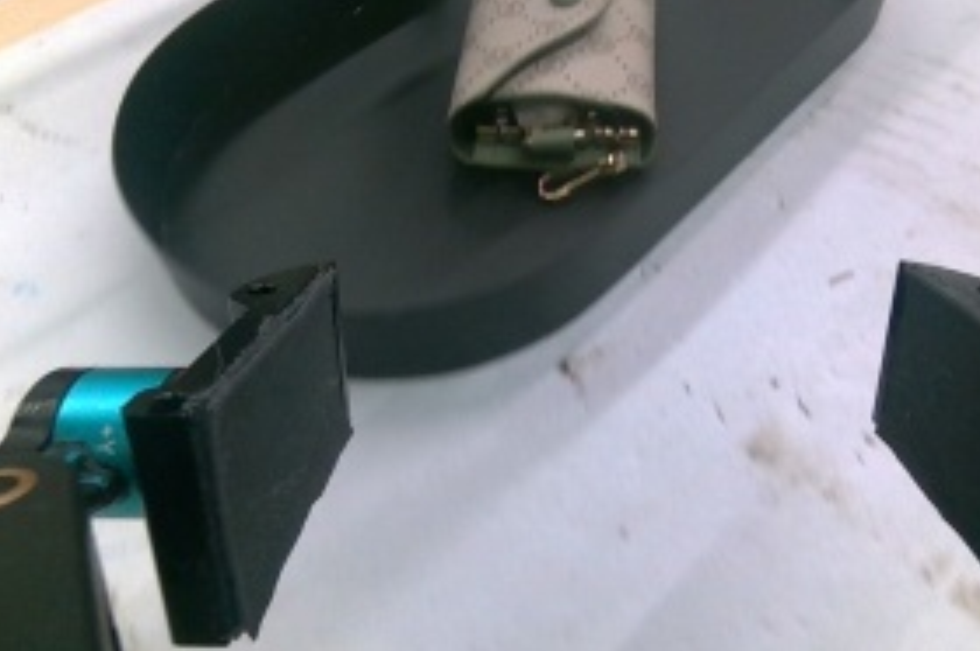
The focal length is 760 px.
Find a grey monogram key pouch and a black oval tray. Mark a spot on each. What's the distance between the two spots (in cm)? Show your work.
Grey monogram key pouch: at (554, 85), depth ~ 21.5 cm
Black oval tray: at (285, 169), depth ~ 23.6 cm
Gap in the image plane ~ 8.6 cm
Depth gap = 23.6 - 21.5 = 2.1 cm
Total distance = sqrt(gap in the image plane**2 + depth gap**2) = sqrt(8.6**2 + 2.1**2) = 8.9 cm
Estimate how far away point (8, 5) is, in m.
0.33
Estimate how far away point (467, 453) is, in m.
0.18
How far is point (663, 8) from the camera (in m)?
0.28
